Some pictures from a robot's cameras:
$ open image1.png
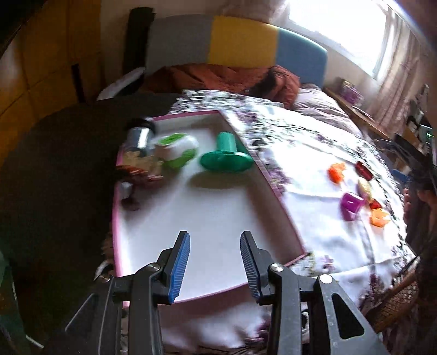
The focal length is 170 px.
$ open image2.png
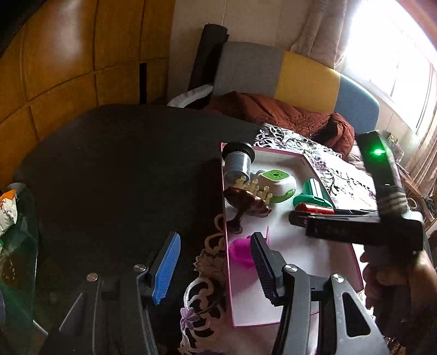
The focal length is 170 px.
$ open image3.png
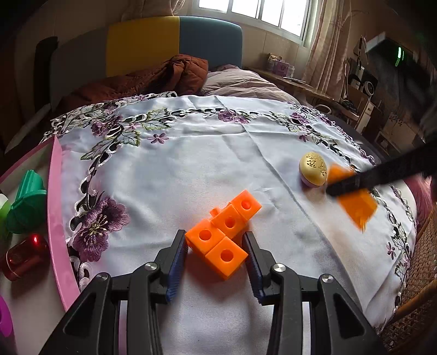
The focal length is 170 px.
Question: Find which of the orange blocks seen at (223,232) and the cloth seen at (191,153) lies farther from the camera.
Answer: The cloth

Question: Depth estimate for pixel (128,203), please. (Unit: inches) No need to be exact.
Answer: 5 inches

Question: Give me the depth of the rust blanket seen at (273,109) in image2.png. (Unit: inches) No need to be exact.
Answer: 27 inches

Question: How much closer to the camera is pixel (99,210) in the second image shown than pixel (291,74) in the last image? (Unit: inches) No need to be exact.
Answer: 33 inches

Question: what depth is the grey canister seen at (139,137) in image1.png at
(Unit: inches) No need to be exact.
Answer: 9 inches

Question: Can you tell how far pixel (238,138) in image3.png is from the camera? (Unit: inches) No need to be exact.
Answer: 9 inches

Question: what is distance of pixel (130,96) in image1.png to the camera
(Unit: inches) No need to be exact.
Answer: 16 inches

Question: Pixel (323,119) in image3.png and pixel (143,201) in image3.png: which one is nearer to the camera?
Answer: Pixel (143,201) in image3.png

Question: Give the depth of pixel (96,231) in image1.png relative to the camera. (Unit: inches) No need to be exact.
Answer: 7 inches

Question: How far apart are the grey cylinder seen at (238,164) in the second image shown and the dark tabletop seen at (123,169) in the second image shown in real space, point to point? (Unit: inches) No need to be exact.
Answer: 8 inches

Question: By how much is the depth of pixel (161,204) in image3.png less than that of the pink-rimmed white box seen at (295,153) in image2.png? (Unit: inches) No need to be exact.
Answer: 7 inches

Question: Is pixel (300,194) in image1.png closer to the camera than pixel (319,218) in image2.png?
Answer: No

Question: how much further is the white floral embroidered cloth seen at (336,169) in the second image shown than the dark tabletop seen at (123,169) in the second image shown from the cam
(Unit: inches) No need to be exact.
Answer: 4 inches

